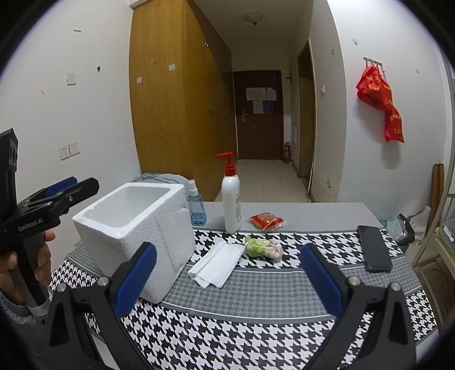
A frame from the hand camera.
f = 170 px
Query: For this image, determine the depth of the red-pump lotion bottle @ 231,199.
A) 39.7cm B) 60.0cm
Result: A
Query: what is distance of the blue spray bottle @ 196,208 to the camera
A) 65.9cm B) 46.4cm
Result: B
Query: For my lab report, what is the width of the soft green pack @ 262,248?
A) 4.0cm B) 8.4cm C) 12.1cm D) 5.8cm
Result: A
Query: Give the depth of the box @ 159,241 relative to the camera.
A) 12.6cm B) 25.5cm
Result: B
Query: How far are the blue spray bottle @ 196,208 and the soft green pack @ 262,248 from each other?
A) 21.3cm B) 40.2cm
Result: A
